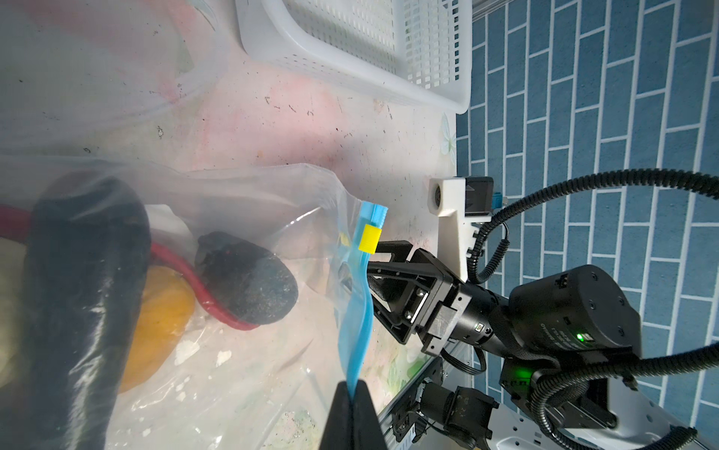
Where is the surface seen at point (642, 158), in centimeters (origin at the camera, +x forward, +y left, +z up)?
(47.0, -54.4, 15.4)

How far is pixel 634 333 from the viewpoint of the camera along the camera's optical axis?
17.7 centimetres

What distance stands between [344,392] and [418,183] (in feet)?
1.530

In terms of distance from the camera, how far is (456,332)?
0.723 ft

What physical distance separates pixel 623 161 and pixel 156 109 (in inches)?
29.20

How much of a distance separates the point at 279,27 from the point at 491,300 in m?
0.261

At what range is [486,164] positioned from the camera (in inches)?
25.58

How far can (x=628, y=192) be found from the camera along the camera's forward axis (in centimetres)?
49.0

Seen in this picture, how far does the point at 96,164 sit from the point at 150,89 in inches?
2.65

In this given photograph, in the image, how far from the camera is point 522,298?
21.2 centimetres

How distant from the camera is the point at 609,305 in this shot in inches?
7.03

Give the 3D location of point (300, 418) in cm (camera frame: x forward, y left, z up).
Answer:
(32.2, 6.3, -20.5)

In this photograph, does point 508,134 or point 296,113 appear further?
point 508,134

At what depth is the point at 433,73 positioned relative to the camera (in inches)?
15.72

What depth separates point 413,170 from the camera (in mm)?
482

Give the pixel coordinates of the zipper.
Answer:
[356,311]

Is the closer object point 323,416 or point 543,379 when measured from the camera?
point 543,379

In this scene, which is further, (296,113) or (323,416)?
(323,416)
